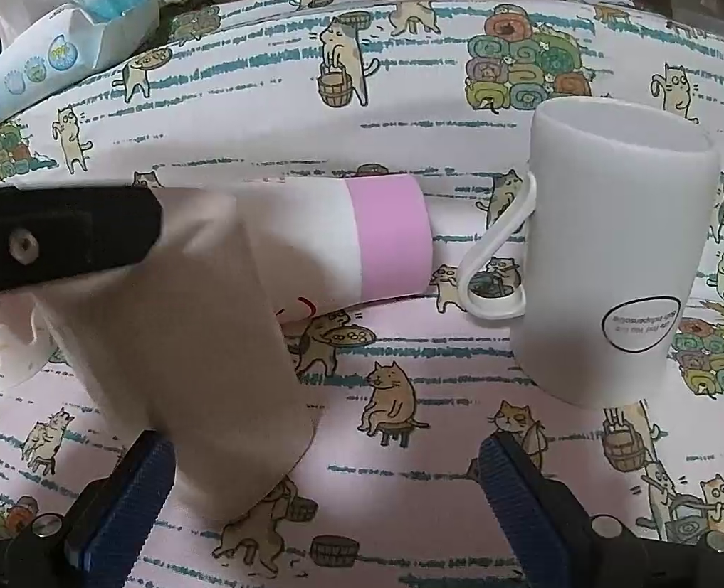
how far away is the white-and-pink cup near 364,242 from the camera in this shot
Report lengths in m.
~0.195 m.
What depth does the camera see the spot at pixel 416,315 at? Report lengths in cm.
~22.5 cm.
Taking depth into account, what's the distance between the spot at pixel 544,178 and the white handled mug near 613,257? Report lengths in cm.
~3.6 cm.
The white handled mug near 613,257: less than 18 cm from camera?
Yes.
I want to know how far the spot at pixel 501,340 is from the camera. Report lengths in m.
~0.205 m.
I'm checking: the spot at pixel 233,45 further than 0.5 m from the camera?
No.
